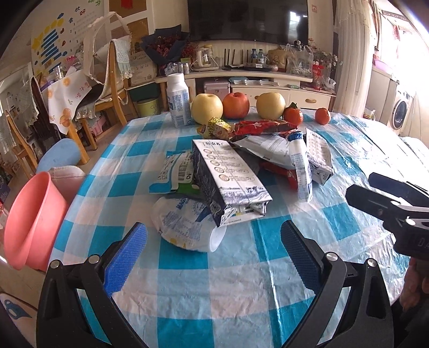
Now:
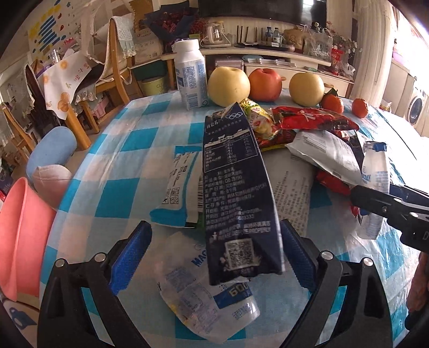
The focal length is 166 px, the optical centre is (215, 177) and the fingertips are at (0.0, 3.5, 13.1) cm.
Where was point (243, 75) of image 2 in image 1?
[217, 100]
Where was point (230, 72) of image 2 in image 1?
[207, 98]
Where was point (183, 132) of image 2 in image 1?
[173, 143]
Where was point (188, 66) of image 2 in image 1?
[176, 94]
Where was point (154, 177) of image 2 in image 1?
[152, 170]
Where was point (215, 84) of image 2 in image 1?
[196, 107]
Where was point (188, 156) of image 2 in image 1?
[174, 156]
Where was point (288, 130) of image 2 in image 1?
[241, 135]
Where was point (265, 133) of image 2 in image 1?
[224, 138]
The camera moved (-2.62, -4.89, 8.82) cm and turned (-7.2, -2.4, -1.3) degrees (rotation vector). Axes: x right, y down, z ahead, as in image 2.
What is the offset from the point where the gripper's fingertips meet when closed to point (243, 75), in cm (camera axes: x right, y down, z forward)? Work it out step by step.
Match in image 1: (217, 100)
Lens distortion: too large to triangulate
Depth ≈ 25.0 cm
Right of the camera ≈ 5.0 cm
Down from the camera ≈ -18.0 cm
Offset = (right, down, depth) - fingertips = (5.0, -18.0, 25.0) - (0.0, 3.5, 13.1) = (5.0, -21.5, 11.9) cm
Between the fingers? no
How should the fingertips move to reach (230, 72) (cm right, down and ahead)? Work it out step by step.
Match in image 1: (207, 98)
Lens distortion: too large to triangulate
Depth ≈ 24.2 cm
Right of the camera ≈ 2.6 cm
Down from the camera ≈ -18.0 cm
Offset = (right, down, depth) - fingertips = (2.6, -18.0, 24.2) - (0.0, 3.5, 13.1) = (2.6, -21.5, 11.1) cm
Between the fingers? no
